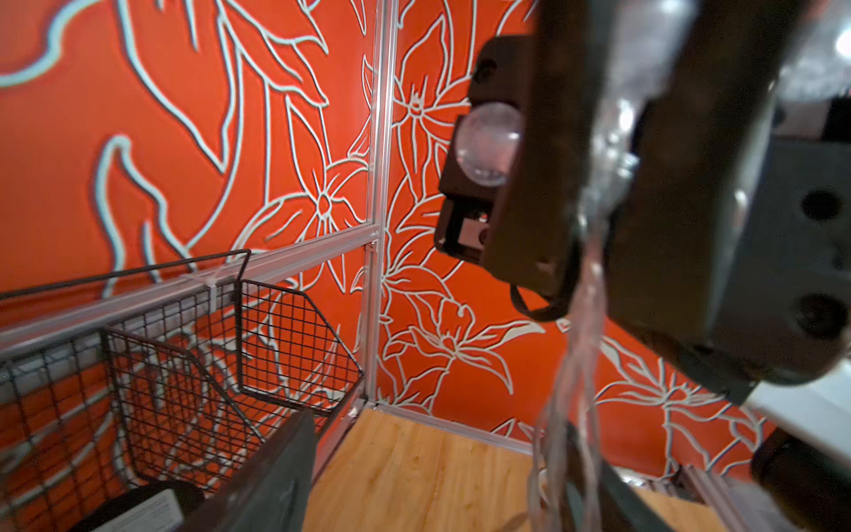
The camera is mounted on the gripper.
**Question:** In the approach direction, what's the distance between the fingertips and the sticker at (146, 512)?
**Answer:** 4.2 cm

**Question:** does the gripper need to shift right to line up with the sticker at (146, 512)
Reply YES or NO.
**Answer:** NO

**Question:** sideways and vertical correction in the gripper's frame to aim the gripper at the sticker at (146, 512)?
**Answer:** left by 18.8 cm, down by 14.1 cm

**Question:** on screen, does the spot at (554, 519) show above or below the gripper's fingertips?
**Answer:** below

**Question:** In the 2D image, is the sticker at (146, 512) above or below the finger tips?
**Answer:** below

